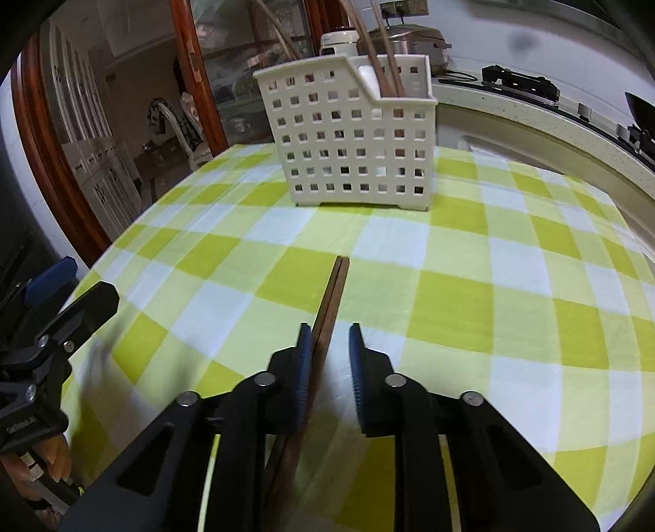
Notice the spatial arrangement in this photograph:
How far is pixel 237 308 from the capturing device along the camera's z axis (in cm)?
18.0

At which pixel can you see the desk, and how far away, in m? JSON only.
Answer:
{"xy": [491, 287], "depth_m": 0.156}

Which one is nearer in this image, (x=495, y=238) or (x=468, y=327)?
(x=468, y=327)

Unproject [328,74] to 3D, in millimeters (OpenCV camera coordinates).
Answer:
(0, -152, 152)

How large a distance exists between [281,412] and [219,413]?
0.83 inches

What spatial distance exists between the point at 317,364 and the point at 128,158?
489.5 cm

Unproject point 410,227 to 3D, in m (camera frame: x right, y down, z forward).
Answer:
(0.072, -0.038, 0.213)

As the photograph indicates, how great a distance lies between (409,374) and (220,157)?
0.55m

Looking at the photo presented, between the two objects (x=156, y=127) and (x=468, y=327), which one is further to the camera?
(x=156, y=127)

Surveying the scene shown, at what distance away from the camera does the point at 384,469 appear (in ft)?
0.31

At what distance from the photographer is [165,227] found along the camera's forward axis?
0.30m

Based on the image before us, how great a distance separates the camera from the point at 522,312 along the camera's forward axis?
0.14 metres

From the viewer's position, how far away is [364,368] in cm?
9.0

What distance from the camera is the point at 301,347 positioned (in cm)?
10.0

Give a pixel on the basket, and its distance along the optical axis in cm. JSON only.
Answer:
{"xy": [347, 139], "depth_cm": 19.4}

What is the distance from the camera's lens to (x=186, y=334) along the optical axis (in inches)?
6.68

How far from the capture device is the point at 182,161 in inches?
142.32

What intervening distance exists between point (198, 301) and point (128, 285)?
0.422 ft
